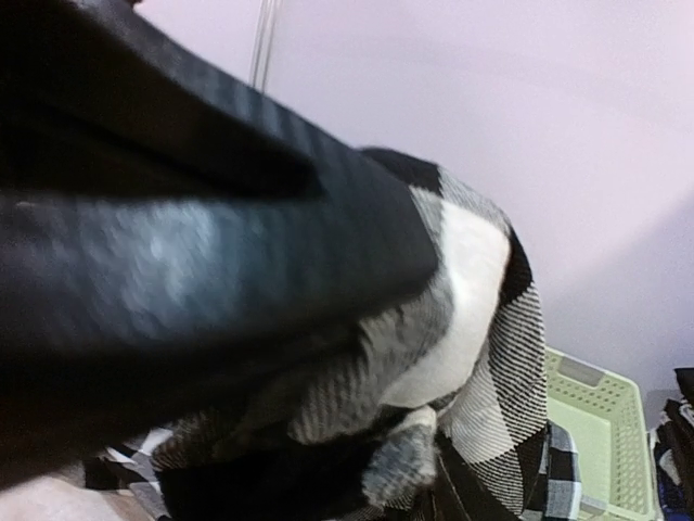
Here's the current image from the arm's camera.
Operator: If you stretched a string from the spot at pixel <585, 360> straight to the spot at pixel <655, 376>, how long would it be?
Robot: 140 mm
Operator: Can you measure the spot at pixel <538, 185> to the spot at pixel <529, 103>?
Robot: 124 mm
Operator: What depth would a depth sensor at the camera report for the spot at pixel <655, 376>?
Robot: 452 mm
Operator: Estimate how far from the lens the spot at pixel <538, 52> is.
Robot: 445 mm
